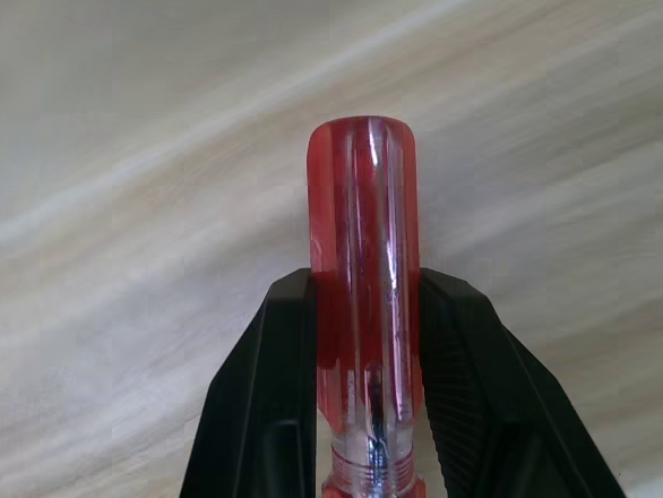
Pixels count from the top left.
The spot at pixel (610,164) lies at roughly 12 cm from the camera.
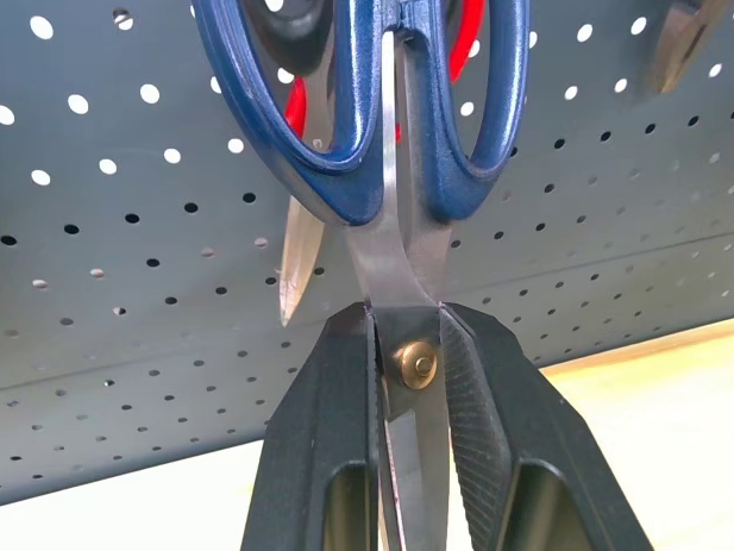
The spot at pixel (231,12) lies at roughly 7 cm from the camera.
